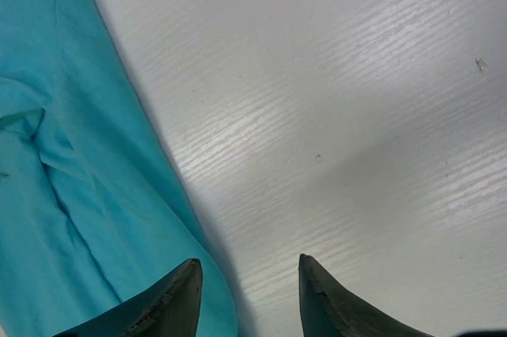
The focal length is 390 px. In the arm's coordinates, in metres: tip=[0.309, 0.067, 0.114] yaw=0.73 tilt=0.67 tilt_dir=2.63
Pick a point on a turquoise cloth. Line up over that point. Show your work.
Turquoise cloth: at (71, 216)
Going straight down, the gripper lands at: (290, 213)
Error right in the image ≈ -0.150 m
Error up in the image ≈ -0.008 m
Image right, in the arm's axes = (cos(yaw), sin(yaw)) = (cos(0.73), sin(0.73)) = (0.745, 0.667)
Image up, in the arm's axes = (-sin(yaw), cos(yaw)) = (-0.667, 0.745)
Move = error right · image right + error up · image up = -0.150 · (0.745, 0.667) + (-0.008) · (-0.667, 0.745) = (-0.106, -0.106) m
New position = tip + move = (0.309, 0.067) + (-0.106, -0.106) = (0.203, -0.039) m
Length of the move = √((-0.106)² + (-0.106)²) = 0.150 m
Already lined up (within 0.02 m)? 0.150 ≥ 0.02, so no
